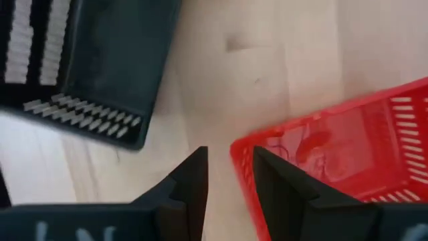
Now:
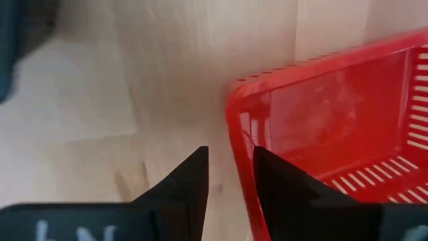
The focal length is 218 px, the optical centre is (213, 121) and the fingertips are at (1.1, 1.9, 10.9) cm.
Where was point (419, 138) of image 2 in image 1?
[418, 173]
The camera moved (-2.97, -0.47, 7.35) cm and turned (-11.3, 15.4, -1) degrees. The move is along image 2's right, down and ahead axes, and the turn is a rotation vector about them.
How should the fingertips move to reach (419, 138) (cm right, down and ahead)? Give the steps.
In image 1: (418, 173)
Lens distortion: small
With the camera's turn undone = (418, 173) rotated by (11.3, -15.4, 1) degrees = (324, 126)
Parallax in x = 324 - 419 = -95 px
Pixels from centre = 324 - 213 = 111 px
Depth = (focal length * move right - pixels from centre * move ahead) / parallax = (218 * (-2.97) - 111 * 7.35) / (-95) = (-647.46 - 815.85) / (-95) = -1463.31 / (-95) = 15.4 cm
Right of the camera ~ 14.8 cm
Down from the camera ~ 1.2 cm
Offset = (right, down, depth) - fingertips = (14.8, 1.2, 15.4) - (1.1, 1.9, 10.9) = (13.7, -0.7, 4.5) cm
Would the fingertips close on that exact spot? no
